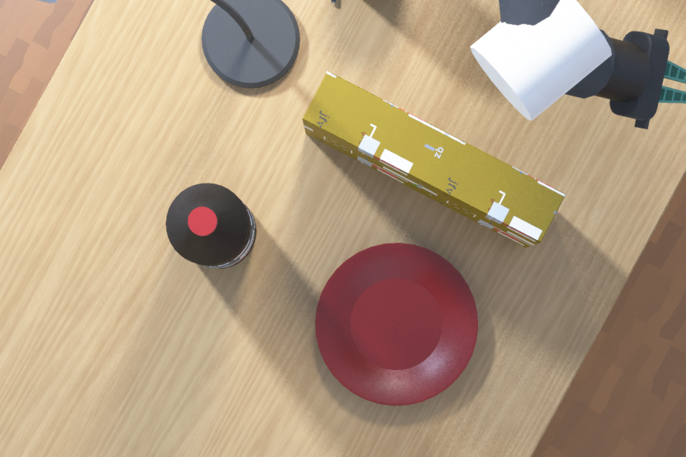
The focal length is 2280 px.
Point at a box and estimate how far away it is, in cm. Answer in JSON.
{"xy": [431, 161], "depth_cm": 246.5}
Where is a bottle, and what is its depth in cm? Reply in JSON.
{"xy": [211, 226], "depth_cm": 236.3}
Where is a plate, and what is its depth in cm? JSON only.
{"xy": [396, 324], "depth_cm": 266.6}
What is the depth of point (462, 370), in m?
2.646
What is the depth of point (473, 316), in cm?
264.9
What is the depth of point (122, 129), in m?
2.678
